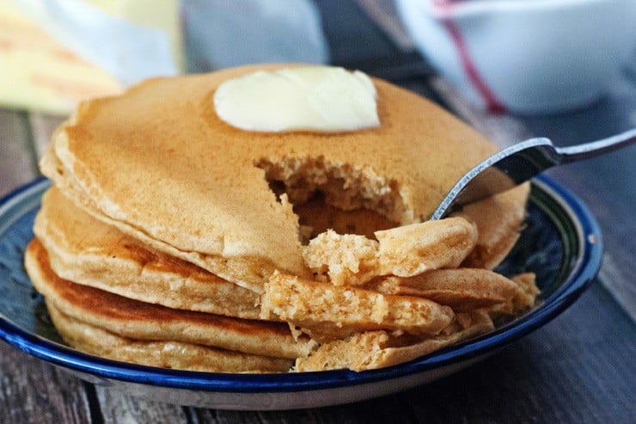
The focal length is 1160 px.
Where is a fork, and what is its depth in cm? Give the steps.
Position in the image: (521, 168)
Edges: (430, 218), (634, 128)
Span in the image = √((634 - 430)² + (218 - 128)²) = 223 px
Actual span ≈ 6.2 cm
Distance from the camera = focal length × actual span / span in the image = 1160 × 6.2 / 223 = 32.3 cm
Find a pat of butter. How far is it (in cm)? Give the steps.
Position in the image: (298, 101)
Edges: (214, 101), (376, 101)
Span in the image = 376 - 214 = 162 px
Actual span ≈ 4.6 cm
Distance from the camera = focal length × actual span / span in the image = 1160 × 4.6 / 162 = 32.9 cm
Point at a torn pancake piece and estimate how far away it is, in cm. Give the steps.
Position in the image: (388, 347)
Edges: (295, 367), (492, 326)
Span in the image = √((492 - 295)² + (367 - 326)²) = 201 px
Actual span ≈ 4.8 cm
Distance from the camera = focal length × actual span / span in the image = 1160 × 4.8 / 201 = 27.7 cm
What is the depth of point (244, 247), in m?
0.28
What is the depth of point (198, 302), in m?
0.29
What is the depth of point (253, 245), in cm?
28.4
